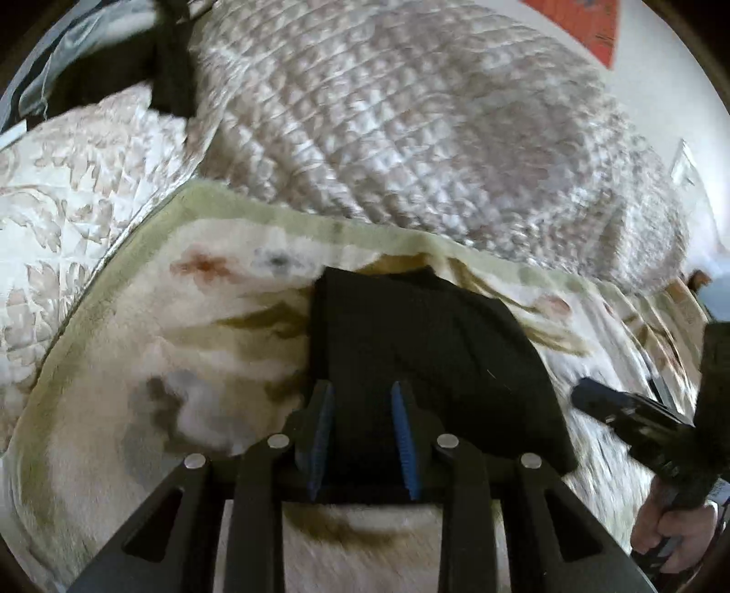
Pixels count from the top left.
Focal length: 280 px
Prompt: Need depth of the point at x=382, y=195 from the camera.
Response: about 40 centimeters

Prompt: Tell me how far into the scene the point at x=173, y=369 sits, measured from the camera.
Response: about 16 centimeters

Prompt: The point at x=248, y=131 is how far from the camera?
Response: about 32 centimeters

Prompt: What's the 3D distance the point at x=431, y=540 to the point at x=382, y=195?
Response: about 42 centimeters

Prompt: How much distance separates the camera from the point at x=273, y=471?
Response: about 7 centimeters

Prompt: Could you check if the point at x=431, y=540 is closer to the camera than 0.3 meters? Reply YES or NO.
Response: YES

